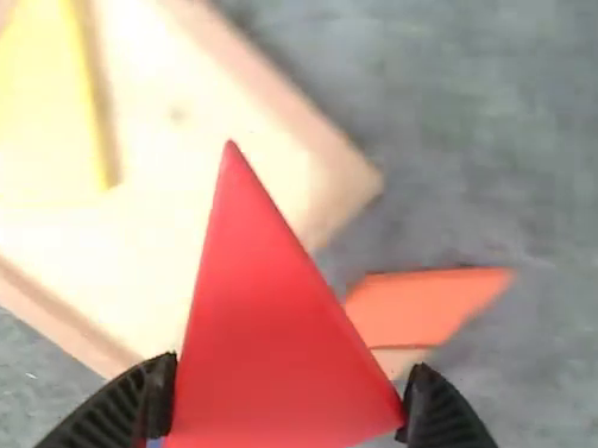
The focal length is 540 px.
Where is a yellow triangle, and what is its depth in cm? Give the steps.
Position in the image: (19, 142)
Opposite edges: (2, 35), (2, 202)
Size in the image = 202 − 35 = 167 px
Real size ≈ 5.1 cm
Distance = focal length × real size ÷ size in the image = 540 × 5.1 ÷ 167 = 16.5 cm
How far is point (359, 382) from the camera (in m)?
0.113
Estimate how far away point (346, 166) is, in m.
0.172
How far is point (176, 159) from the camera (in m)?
0.176
